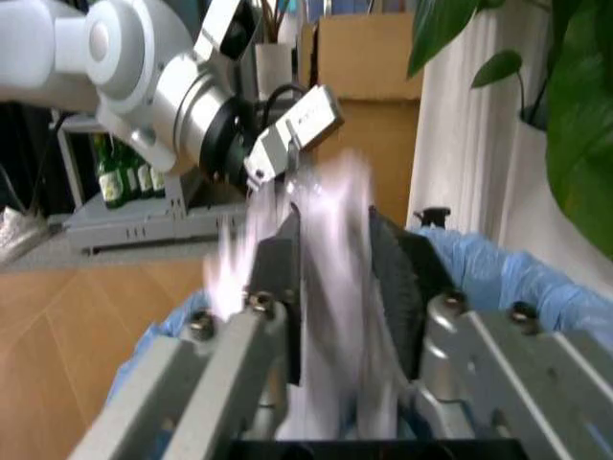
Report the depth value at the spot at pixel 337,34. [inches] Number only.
35
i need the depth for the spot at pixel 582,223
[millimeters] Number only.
316
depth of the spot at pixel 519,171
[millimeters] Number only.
504
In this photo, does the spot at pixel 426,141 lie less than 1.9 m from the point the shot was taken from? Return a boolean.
True
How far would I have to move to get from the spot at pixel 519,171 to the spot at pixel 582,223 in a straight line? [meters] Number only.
0.21
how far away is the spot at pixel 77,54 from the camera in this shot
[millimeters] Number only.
298
